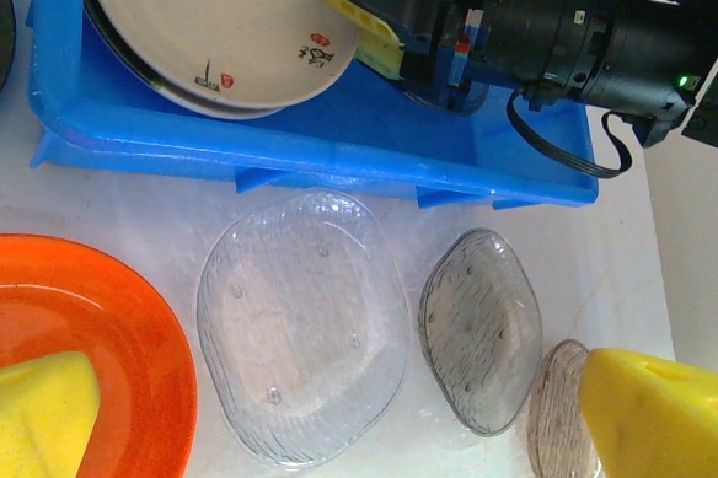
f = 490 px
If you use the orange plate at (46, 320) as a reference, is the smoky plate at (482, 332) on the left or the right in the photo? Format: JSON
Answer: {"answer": "right"}
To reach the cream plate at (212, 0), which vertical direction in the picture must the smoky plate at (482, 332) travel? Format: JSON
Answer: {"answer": "up"}
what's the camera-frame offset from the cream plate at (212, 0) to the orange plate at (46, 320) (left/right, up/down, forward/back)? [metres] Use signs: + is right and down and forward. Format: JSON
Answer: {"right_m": -0.05, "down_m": 0.16, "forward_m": -0.06}
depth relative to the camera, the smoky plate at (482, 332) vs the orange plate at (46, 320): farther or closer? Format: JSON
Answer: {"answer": "farther"}
